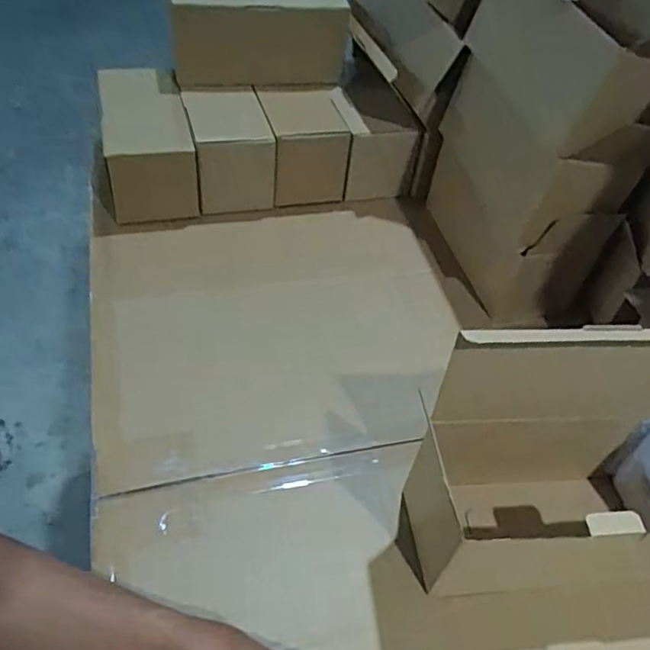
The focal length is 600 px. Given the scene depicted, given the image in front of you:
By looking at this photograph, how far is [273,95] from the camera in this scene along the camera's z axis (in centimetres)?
73.8

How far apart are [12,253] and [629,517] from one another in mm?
1694

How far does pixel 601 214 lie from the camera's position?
561 millimetres

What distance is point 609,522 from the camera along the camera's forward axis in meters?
0.402

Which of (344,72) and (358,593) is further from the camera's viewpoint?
(344,72)

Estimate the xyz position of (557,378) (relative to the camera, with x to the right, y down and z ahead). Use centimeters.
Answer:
(16.5, 3.8, 42.7)

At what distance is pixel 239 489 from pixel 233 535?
0.038 m

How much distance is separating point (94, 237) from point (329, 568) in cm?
44.2

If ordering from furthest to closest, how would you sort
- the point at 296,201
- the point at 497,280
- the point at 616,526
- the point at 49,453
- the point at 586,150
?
the point at 49,453 > the point at 296,201 > the point at 497,280 > the point at 586,150 > the point at 616,526

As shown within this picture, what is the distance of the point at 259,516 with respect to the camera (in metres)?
0.478

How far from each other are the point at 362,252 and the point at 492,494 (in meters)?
0.315

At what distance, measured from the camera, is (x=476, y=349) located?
39.4cm

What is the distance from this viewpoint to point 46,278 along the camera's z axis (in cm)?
163.2

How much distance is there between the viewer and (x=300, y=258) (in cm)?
68.0

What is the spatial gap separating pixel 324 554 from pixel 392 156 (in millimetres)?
490

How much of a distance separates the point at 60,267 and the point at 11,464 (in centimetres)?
61.8

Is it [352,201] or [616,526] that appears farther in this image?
[352,201]

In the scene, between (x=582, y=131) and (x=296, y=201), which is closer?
(x=582, y=131)

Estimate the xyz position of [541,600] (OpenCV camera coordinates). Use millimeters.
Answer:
(162, 205, 449)

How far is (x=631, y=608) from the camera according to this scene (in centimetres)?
45.1

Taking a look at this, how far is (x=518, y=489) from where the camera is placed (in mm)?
512

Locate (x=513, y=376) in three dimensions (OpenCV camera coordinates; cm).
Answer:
(13.2, 3.6, 42.1)

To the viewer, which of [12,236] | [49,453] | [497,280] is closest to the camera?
[497,280]
